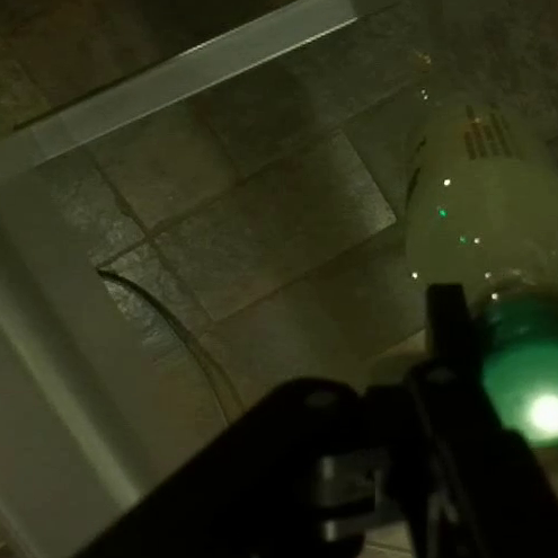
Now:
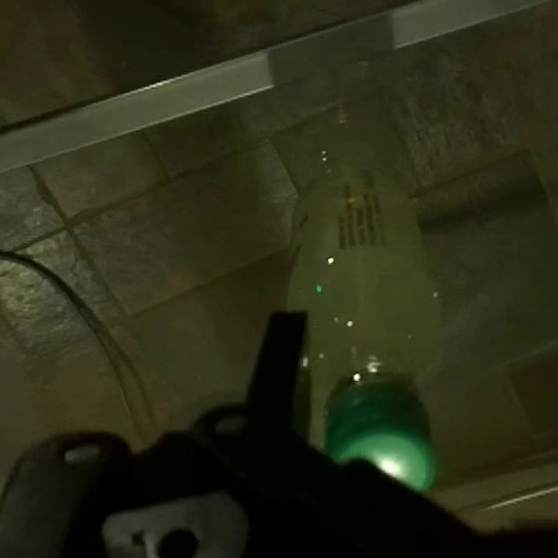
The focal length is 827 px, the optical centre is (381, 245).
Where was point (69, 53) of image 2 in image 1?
[135, 63]
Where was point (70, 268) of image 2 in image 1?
[155, 280]
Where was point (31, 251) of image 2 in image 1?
[115, 267]
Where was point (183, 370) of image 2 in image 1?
[274, 373]
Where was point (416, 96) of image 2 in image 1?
[487, 68]
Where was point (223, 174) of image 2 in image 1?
[298, 169]
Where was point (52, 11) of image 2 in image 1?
[115, 23]
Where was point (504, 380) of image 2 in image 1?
out of view
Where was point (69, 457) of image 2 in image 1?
on the gripper
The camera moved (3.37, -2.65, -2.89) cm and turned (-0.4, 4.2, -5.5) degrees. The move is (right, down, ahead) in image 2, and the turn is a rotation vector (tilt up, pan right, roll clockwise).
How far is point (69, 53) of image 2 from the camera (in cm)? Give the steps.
Same point in image 1: (135, 63)
Lens distortion: small
With the camera's turn undone = (135, 63) rotated by (0.4, -4.2, 5.5) degrees = (87, 26)
Shift in y = 26 − 53 = -27 px
Pixels from centre = 26 − 245 = -219 px
Depth = (focal length × move down − pixels from centre × move ahead) ÷ shift = (827 × (-2.65) − (-219) × (-2.89)) ÷ (-27) = (-2191.55 − 632.91) ÷ (-27) = -2824.46 ÷ (-27) = 104.6 cm
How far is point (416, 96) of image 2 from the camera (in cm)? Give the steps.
Same point in image 1: (487, 68)
Lens distortion: small
With the camera's turn undone = (487, 68) rotated by (0.4, -4.2, 5.5) degrees = (443, 71)
Shift in x = 443 − 416 = 27 px
Pixels from centre = 443 − 381 = 62 px
Depth = (focal length × move right − pixels from centre × move ahead) ÷ shift = (827 × 3.37 − 62 × (-2.89)) ÷ 27 = (2786.99 − (-179.18)) ÷ 27 = 2966.17 ÷ 27 = 109.9 cm
